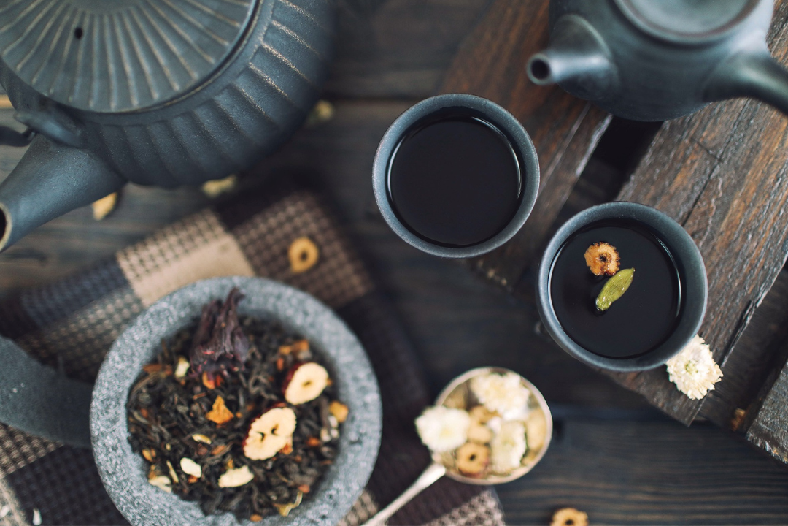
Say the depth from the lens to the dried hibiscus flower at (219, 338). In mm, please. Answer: ~244 mm.
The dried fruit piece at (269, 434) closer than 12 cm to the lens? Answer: No.
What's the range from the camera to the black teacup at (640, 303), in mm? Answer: ~227 mm.
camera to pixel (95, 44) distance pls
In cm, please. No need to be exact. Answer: ~20 cm.
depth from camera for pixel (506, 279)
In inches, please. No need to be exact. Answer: ~10 in.
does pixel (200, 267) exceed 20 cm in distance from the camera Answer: Yes.
